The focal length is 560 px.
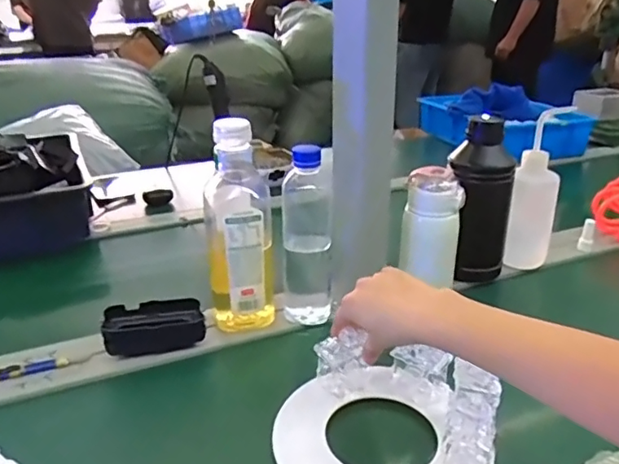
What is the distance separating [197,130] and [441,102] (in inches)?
56.96

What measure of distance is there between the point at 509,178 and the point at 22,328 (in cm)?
75.7

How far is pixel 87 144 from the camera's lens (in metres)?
1.551

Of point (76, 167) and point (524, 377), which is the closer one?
point (524, 377)

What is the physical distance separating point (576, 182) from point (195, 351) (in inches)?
45.96

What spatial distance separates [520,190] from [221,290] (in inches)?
17.10

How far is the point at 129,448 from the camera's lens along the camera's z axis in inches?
22.30

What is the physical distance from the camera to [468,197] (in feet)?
2.360

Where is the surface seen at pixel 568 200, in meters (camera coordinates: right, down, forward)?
(0.676, -0.082, 1.464)

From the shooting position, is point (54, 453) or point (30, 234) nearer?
point (54, 453)

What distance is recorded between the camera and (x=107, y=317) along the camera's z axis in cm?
61.9

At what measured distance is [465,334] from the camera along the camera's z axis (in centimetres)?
41.5

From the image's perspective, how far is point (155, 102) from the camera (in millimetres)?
2562

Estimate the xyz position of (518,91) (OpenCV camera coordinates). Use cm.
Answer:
(51.2, -34.4, 137.1)

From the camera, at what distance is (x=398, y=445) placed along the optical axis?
1.714ft

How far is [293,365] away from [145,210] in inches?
19.88

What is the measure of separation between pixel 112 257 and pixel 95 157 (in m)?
0.699

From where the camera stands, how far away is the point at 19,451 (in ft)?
1.715

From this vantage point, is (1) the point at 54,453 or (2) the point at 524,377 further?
(1) the point at 54,453

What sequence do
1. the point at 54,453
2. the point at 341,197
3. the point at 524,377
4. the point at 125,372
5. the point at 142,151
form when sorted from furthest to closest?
the point at 142,151, the point at 341,197, the point at 125,372, the point at 54,453, the point at 524,377

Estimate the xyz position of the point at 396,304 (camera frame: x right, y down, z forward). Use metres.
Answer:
(0.072, 0.060, 0.465)

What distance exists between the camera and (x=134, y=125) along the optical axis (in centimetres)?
236.5

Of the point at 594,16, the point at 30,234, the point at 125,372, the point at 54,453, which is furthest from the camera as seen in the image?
the point at 594,16
